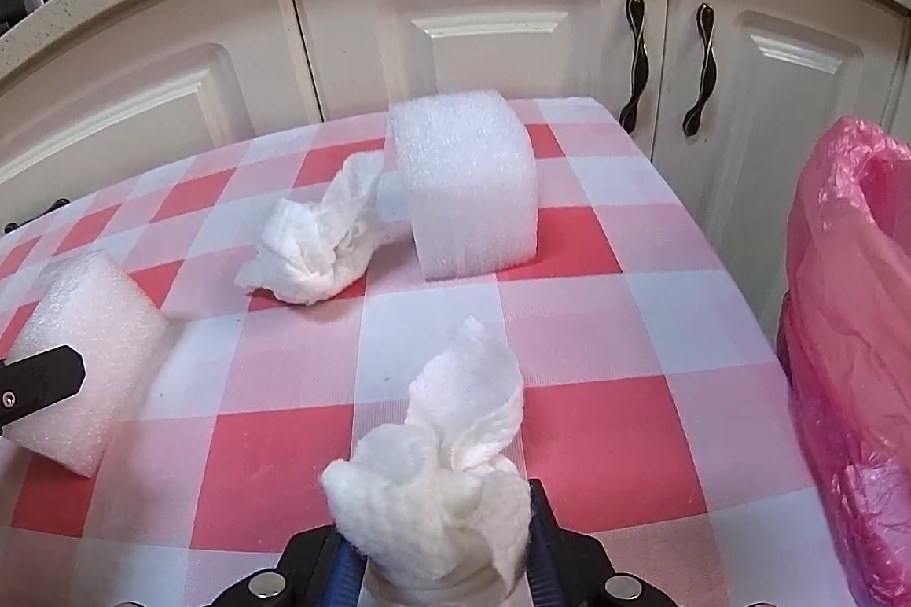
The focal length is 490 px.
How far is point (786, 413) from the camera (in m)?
0.149
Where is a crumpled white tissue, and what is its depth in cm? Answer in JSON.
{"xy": [440, 477], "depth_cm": 10.1}
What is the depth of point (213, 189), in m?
0.298
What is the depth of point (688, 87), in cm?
32.8
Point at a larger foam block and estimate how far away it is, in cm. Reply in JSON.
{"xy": [468, 188], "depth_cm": 16.6}
